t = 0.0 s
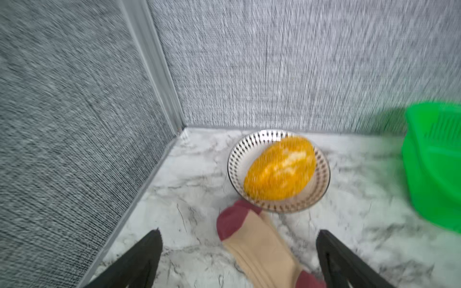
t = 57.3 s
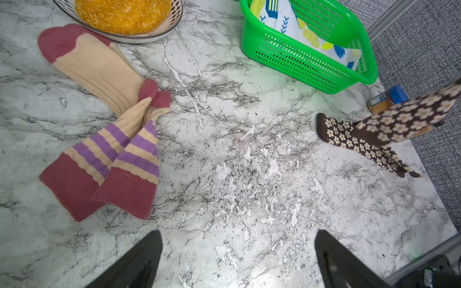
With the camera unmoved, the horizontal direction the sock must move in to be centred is left.
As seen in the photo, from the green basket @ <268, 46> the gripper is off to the left.
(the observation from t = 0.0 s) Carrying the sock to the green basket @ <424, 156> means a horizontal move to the right in the frame.
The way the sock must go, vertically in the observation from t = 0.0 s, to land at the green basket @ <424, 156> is up.
